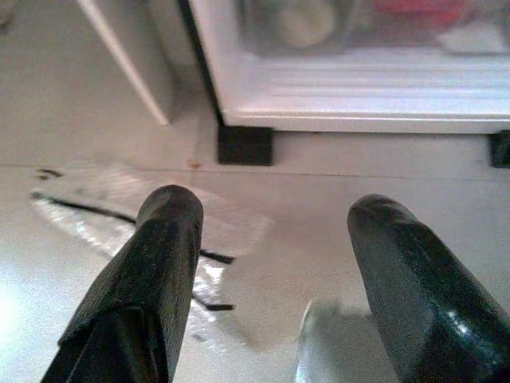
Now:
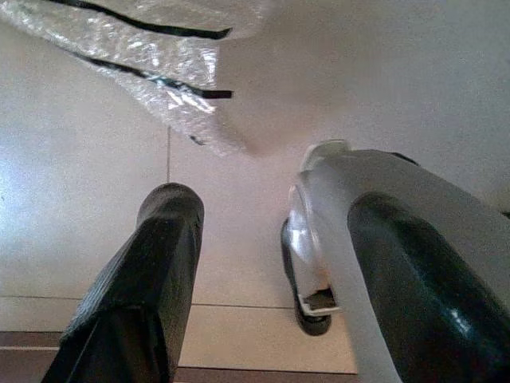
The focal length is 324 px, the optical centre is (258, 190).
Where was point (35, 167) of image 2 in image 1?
[25, 355]
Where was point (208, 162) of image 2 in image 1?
[204, 357]
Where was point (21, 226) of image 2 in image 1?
out of view
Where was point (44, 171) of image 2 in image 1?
[33, 359]
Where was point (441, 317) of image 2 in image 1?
on the gripper
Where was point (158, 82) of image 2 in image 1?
hidden
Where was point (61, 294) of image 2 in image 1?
out of view
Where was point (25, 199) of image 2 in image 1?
out of view
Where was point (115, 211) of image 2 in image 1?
out of view
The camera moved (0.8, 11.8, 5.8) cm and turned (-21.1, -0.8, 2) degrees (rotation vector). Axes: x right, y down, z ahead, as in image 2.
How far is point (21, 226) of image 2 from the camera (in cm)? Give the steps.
In image 1: out of view, so can't triangulate
Estimated depth ≈ 57.3 cm
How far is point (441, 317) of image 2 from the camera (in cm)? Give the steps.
In image 1: it moves with the camera, so can't triangulate
Estimated depth ≈ 5.9 cm
